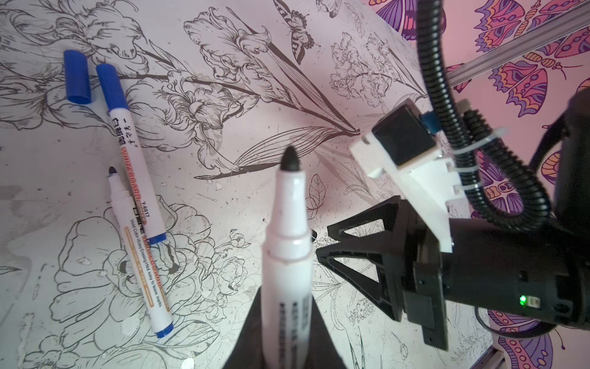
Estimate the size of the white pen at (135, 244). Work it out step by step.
Real size ~ 12.6 cm
Opposite edges: (111, 167), (165, 335)
Apparent size = sqrt((165 - 111)**2 + (335 - 167)**2) = 176 px
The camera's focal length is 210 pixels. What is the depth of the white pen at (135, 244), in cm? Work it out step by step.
Depth = focal length * real size / apparent size = 210 * 12.6 / 176 = 15.0 cm
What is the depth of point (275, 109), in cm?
26.1
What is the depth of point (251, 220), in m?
0.220
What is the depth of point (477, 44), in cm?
55.3
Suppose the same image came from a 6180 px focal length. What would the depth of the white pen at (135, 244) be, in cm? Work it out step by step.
Depth = focal length * real size / apparent size = 6180 * 12.6 / 176 = 442.4 cm
